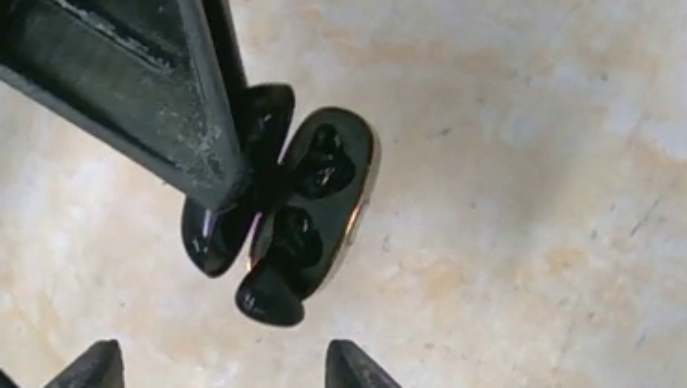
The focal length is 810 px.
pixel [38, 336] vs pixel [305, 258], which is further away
Pixel [38, 336]
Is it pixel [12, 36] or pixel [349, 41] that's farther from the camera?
Pixel [349, 41]
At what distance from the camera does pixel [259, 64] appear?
389 mm
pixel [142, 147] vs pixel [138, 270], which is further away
Pixel [138, 270]
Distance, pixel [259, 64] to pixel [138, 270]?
121 mm
